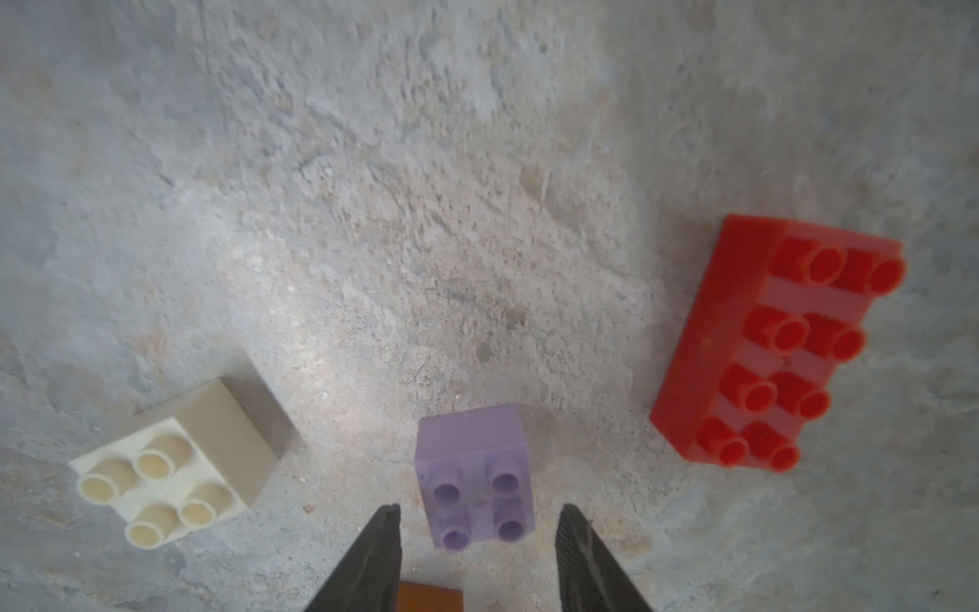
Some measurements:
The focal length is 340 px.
| depth of the cream square brick at pixel (174, 466) | 8.6 centimeters |
| the red oblong brick at pixel (772, 344) ↔ the cream square brick at pixel (174, 466) distance | 15.2 centimeters |
| width (the lilac square lego brick at pixel (472, 477)) | 3.1 centimeters |
